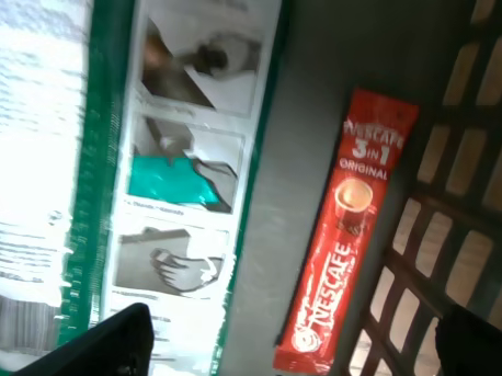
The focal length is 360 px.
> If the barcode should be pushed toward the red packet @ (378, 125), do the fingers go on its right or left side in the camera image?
Left.
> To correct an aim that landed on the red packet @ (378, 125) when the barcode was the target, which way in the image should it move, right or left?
Left.
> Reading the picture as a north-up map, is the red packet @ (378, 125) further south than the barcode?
No.
